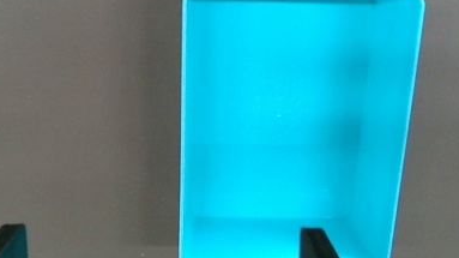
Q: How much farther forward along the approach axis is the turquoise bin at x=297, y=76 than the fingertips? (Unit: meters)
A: 0.41 m or so.
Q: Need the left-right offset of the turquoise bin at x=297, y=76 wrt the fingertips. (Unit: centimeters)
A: I'd say 14 cm to the right.
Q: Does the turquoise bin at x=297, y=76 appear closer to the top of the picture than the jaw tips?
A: Yes.
